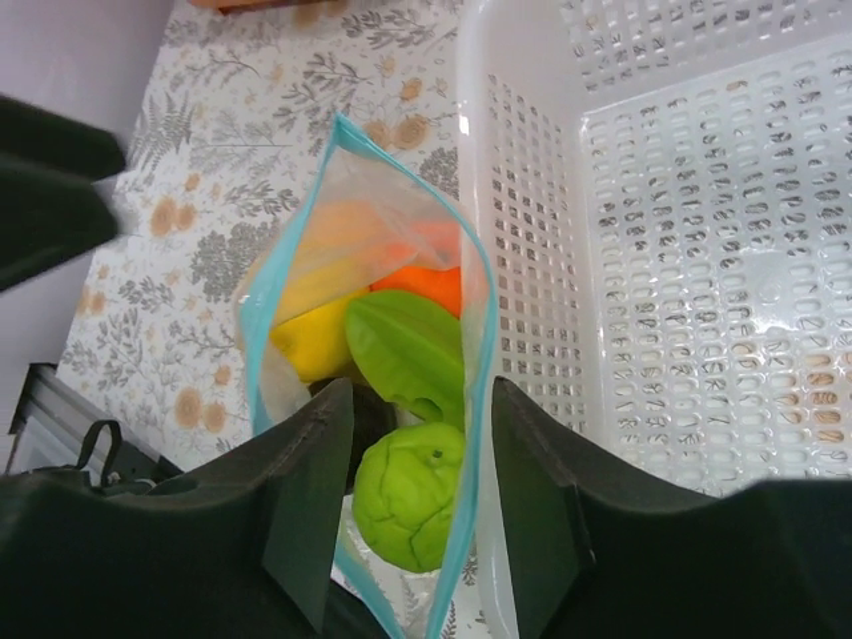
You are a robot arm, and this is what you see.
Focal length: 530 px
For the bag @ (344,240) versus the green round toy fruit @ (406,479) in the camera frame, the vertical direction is up.
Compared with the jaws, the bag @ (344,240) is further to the left in the image.
